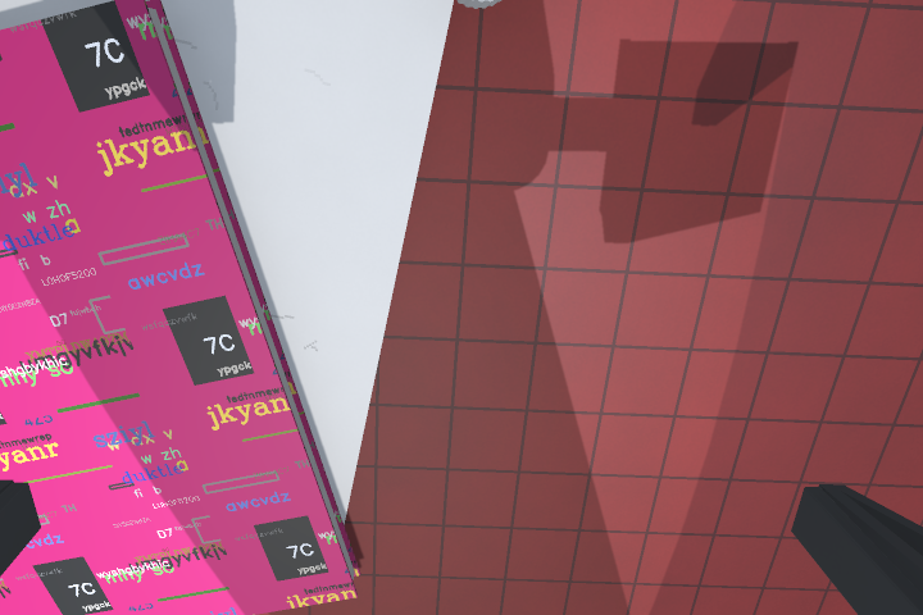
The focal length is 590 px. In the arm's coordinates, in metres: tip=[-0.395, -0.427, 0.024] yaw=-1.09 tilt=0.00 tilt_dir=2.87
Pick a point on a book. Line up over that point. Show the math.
Book: at (92, 328)
Going straight down, the gripper lands at: (421, 289)
Error right in the picture ~ -0.086 m
Error up in the picture ~ -0.008 m
Picture right, in the arm's axes = (cos(yaw), sin(yaw)) = (cos(-1.09), sin(-1.09)) = (0.462, -0.887)
Picture up, in the arm's axes = (-sin(yaw), cos(yaw)) = (0.887, 0.462)
Move = error right * picture right + error up * picture up = -0.086 * (0.462, -0.887) + (-0.008) * (0.887, 0.462) = (-0.047, 0.073) m
New position = tip + move = (-0.395, -0.427) + (-0.047, 0.073) = (-0.442, -0.354) m
Length of the move = sqrt((-0.047)**2 + 0.073**2) = 0.087 m
Lined up to begin with (within 0.02 m)? 0.087 >= 0.02, so no
